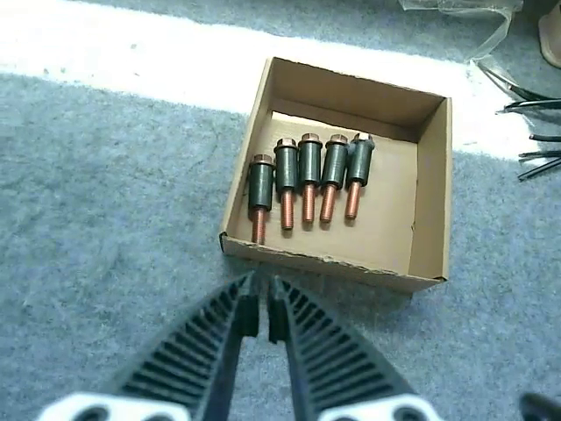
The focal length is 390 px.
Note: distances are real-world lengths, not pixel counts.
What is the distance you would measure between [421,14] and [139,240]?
1.166 feet

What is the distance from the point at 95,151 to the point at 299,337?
0.894ft

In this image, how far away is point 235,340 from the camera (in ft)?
0.355

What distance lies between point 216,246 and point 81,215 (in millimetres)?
101

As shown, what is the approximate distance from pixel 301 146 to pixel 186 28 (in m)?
0.163

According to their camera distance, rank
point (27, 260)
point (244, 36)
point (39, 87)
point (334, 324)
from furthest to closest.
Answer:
point (244, 36) > point (39, 87) > point (27, 260) > point (334, 324)

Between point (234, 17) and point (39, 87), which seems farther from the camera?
point (234, 17)

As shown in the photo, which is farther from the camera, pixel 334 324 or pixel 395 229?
pixel 395 229

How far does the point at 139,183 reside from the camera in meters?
0.306

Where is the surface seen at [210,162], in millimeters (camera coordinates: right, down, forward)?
(-65, -39, 320)

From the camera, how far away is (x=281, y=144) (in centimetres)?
31.3

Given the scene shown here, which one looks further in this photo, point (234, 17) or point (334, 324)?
point (234, 17)

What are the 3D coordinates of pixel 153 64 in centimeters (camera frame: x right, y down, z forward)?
(-12.0, -12.8, 34.7)

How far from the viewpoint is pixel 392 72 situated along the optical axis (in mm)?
379

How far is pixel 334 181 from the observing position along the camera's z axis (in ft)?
1.012

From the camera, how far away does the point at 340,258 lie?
30.5 centimetres

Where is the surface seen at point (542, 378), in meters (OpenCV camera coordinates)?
(0.187, 0.125, 0.294)

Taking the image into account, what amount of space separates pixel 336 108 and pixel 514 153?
0.560ft

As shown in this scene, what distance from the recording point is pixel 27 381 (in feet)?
0.816

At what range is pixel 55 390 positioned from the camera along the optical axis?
0.817 ft

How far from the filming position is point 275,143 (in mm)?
334

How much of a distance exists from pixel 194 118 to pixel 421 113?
0.192 metres

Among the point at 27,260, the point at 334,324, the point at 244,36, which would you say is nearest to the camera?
the point at 334,324
